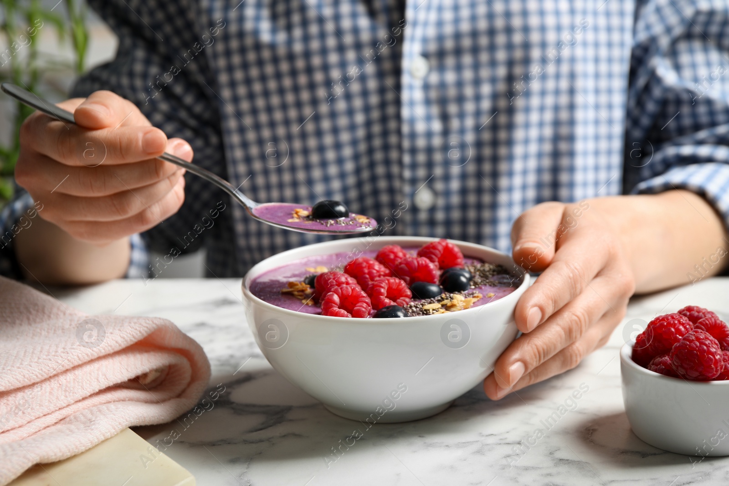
What would the metal spoon @ (254, 207) measure tip to tip?
Options: 32.5 centimetres | 18.5 centimetres | 10.5 centimetres
18.5 centimetres
Give the depth of the metal spoon @ (254, 207) relative to the camera.
Options: 27.5 centimetres | 17.0 centimetres | 44.5 centimetres
44.5 centimetres
